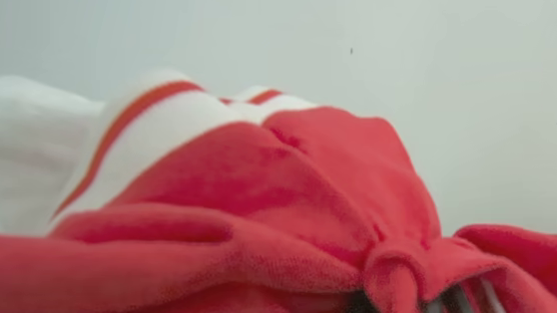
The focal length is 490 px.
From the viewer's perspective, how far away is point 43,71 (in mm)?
580

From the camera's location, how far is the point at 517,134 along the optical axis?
3.027 feet

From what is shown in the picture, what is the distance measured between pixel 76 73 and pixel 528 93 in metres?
0.75

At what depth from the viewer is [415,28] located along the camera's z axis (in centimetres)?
74.4

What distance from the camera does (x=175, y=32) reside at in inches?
24.37

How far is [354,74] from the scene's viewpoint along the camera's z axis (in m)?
0.73

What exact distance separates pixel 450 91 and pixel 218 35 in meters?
0.40

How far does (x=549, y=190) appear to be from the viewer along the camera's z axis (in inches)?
40.90

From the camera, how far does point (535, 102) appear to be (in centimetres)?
91.1

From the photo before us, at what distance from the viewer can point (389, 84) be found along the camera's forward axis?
2.498 feet

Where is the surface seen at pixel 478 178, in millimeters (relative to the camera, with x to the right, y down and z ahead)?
(395, 39, 922)

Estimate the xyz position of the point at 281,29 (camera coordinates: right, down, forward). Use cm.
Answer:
(0.8, -16.0, 66.6)

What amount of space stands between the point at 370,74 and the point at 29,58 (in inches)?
16.52

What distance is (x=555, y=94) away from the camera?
928 mm

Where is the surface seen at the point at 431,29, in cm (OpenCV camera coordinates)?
(23.5, -19.8, 75.6)

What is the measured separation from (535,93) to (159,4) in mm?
694
